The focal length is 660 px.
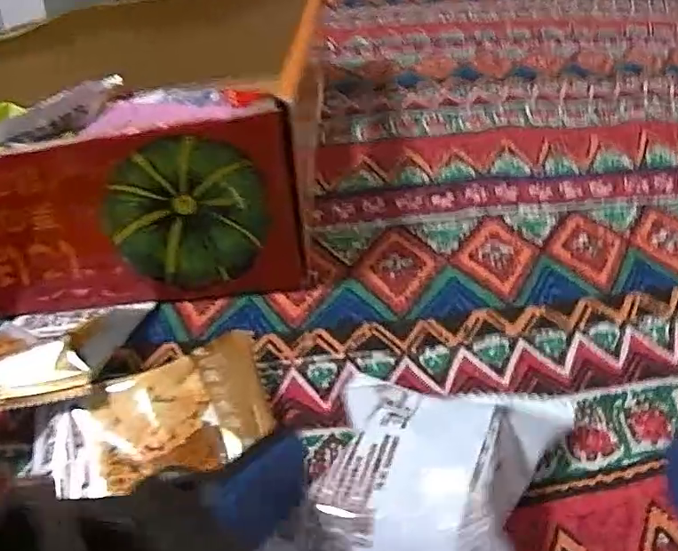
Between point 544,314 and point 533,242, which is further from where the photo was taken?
point 533,242

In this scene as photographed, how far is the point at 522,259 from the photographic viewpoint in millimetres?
237

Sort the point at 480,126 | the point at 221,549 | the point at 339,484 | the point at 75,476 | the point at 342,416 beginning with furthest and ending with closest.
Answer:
the point at 480,126 > the point at 342,416 > the point at 75,476 > the point at 339,484 > the point at 221,549

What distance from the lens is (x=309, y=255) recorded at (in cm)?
23.2

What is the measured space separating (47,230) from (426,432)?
153mm

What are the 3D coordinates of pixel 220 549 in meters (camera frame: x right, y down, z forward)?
(-0.015, 0.032, 0.075)

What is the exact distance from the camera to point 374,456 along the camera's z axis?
14.1cm

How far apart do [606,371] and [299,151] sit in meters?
0.120

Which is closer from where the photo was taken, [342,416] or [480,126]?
[342,416]

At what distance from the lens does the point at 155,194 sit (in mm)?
211

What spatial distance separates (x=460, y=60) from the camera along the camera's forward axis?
16.30 inches

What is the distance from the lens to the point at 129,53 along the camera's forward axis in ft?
1.322

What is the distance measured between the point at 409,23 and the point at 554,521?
16.69 inches

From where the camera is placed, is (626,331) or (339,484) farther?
(626,331)

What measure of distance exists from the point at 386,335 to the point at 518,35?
32.7cm

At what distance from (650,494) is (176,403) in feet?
0.421

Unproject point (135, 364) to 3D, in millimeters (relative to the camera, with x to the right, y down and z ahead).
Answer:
(-70, 29, 217)

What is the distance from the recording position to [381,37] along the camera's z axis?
46.6cm

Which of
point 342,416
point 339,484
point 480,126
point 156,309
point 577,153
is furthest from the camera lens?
point 480,126

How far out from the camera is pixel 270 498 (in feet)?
0.370

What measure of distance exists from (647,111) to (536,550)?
274mm

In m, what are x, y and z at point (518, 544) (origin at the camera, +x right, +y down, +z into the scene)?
(0.041, 0.066, 0.147)

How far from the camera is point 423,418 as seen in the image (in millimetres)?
149
